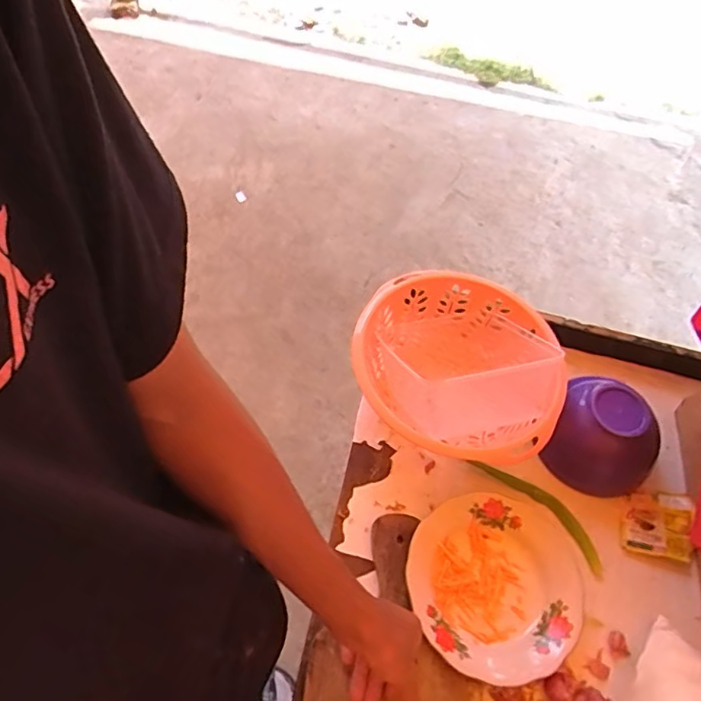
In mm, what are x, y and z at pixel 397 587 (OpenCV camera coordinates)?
(49, 246, 590)

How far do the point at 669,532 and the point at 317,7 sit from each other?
7.823ft

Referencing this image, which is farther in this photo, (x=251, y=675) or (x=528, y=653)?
(x=528, y=653)

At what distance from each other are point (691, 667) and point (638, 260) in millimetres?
1575

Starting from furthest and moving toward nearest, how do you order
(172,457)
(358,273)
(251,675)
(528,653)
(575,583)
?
(358,273)
(575,583)
(528,653)
(251,675)
(172,457)

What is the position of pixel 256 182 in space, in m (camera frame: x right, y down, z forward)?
(-0.317, -0.565, 1.914)

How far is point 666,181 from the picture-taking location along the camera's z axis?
2.17 meters

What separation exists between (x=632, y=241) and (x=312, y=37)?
1.62m

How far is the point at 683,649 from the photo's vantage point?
0.56 metres

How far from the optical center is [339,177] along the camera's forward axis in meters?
1.94

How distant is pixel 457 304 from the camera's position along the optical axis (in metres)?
0.75

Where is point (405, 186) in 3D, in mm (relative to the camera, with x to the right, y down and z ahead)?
(183, -545, 1887)

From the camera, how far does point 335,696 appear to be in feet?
1.75

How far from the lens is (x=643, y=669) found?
54.6cm

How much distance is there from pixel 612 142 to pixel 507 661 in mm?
2151

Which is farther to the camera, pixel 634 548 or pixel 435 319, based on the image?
pixel 435 319

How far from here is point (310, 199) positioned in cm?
186.7

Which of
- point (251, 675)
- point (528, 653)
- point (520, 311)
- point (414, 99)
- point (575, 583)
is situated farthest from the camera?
point (414, 99)

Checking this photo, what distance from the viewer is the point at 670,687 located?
1.683 feet

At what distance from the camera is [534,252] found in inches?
72.44

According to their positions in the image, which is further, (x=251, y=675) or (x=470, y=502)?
(x=470, y=502)

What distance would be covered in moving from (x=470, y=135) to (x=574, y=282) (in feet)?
2.40

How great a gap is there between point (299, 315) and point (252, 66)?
1157 mm
